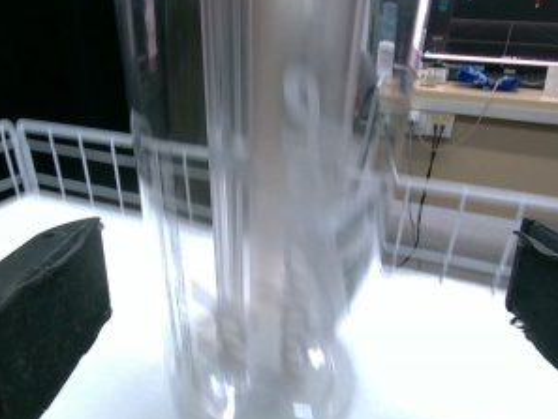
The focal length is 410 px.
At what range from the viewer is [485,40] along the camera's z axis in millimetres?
1463

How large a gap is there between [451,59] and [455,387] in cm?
159.1

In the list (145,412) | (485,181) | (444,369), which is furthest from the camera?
(485,181)

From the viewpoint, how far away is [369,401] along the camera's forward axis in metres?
0.16

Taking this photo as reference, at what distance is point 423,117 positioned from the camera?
136.9 centimetres

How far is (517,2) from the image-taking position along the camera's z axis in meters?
1.39

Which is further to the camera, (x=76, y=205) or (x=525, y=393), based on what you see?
(x=76, y=205)

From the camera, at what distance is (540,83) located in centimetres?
142.9

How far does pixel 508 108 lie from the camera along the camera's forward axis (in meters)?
1.27

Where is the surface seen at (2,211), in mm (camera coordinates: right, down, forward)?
(-191, 1, 277)

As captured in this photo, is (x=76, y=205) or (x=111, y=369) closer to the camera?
(x=111, y=369)

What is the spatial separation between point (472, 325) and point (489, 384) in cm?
3.4

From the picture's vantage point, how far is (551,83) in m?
1.33

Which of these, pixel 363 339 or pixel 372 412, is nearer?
pixel 372 412

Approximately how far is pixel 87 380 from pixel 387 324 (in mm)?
133

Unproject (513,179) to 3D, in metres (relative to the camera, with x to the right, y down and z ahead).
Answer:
(0.784, -0.101, 1.372)

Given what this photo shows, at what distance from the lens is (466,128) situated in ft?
4.42

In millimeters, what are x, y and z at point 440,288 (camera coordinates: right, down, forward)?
(87, 42, 221)

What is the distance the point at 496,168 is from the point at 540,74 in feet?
1.31

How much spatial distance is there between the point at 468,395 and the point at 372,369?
1.46 inches

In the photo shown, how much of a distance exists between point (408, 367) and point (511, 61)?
1609mm

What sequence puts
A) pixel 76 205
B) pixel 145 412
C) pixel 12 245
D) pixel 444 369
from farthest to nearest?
pixel 76 205 > pixel 12 245 > pixel 444 369 > pixel 145 412

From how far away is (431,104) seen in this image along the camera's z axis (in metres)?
1.34
